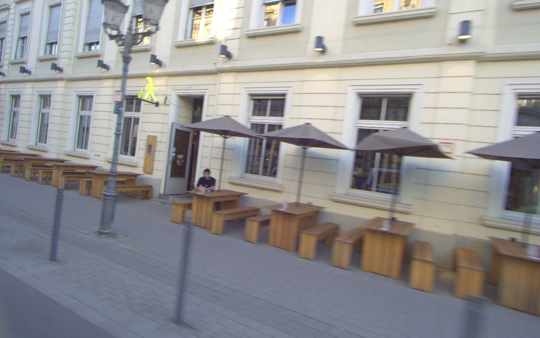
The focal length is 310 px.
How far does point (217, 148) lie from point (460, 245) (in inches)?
248

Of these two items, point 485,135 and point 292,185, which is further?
point 292,185

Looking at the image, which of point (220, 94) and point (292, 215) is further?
point (220, 94)

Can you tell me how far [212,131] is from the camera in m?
7.39

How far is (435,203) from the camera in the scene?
6018 mm

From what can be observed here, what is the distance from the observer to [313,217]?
6885 mm

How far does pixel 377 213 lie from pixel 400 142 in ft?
6.79

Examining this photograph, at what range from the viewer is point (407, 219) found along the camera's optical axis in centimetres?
623

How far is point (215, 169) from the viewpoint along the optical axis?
8871 mm

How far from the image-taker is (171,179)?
32.4 ft

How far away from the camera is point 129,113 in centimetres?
1143

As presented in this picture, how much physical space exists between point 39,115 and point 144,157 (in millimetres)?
7634

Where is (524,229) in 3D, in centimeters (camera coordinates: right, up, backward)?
(447, -102, -531)

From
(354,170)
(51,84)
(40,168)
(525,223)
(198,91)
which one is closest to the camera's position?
(525,223)

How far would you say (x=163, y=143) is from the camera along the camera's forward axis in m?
10.2

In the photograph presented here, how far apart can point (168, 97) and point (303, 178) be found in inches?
219

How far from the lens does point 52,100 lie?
13.6m

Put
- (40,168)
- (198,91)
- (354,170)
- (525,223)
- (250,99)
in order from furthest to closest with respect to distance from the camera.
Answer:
(40,168), (198,91), (250,99), (354,170), (525,223)

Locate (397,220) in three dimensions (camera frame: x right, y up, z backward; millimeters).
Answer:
(2543, -988, -6083)

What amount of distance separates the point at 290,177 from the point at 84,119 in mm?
10406

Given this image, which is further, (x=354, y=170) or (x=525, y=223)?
(x=354, y=170)

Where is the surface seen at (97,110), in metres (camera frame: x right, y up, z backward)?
(-6.63, 2.15, -12.06)

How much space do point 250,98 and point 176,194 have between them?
4.02m
